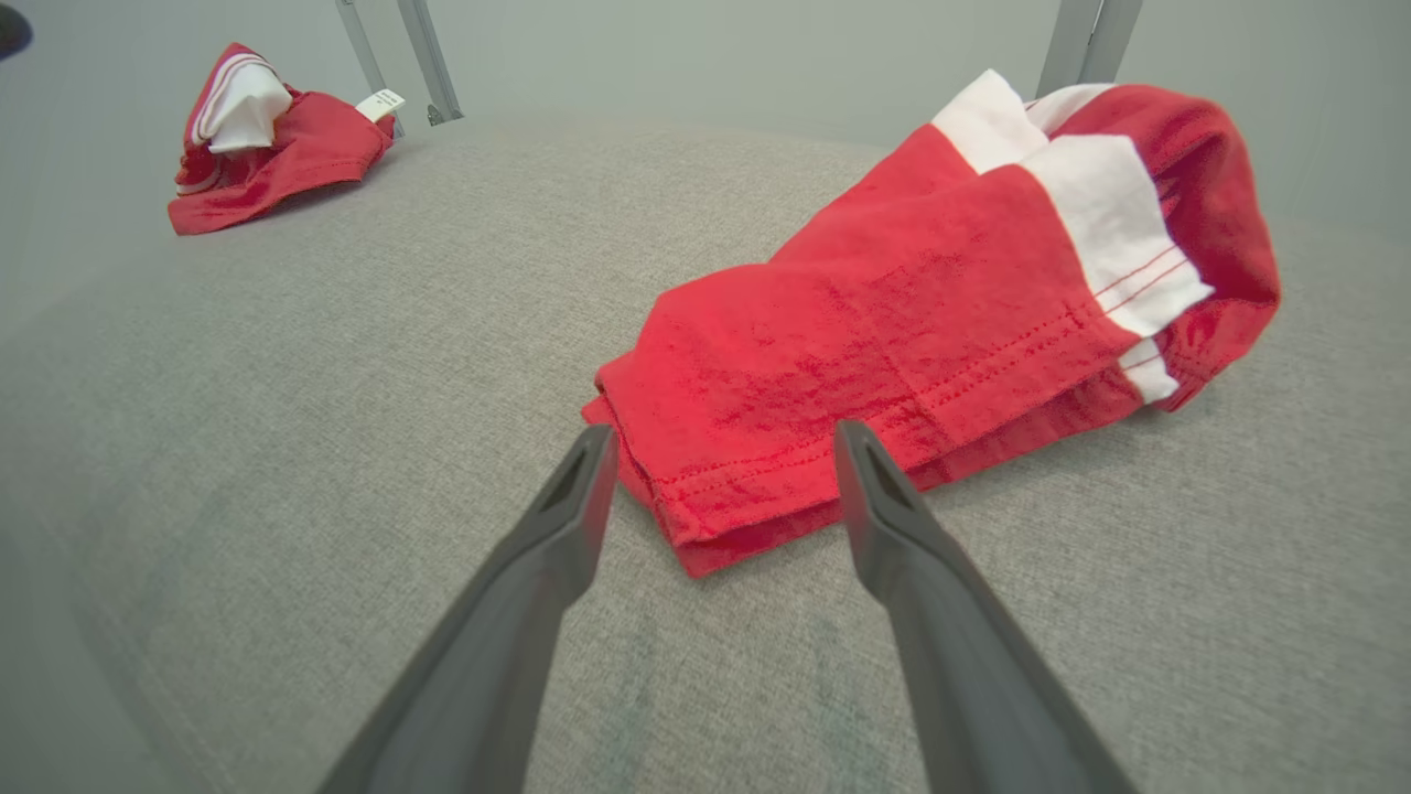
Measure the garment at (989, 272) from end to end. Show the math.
True size ≈ 20.5 cm
Opposite edges: (584, 416), (1251, 180)
Size in the image = sqrt((1251 - 584)^2 + (416 - 180)^2) = 708 px
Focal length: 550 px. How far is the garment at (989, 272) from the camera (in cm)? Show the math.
Distance = focal length * true size / size in the image = 550 * 20.5 / 708 = 15.9 cm
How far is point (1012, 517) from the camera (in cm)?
15.7
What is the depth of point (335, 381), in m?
0.23
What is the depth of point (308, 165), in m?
0.37
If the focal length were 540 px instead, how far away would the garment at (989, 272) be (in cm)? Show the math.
Distance = focal length * true size / size in the image = 540 * 20.5 / 708 = 15.6 cm
